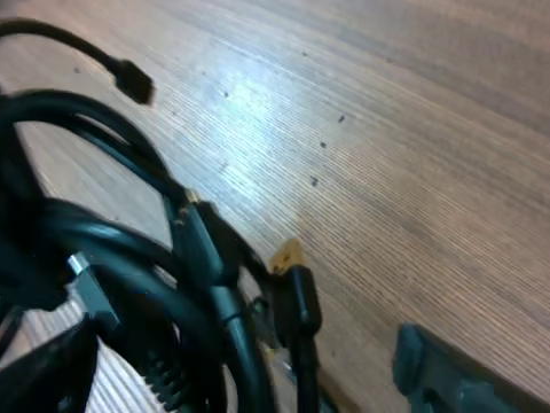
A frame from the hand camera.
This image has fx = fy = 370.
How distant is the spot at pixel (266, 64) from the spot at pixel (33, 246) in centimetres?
26.4

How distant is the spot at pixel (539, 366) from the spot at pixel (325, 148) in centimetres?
19.1

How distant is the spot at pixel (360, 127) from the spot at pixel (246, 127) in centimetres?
9.6

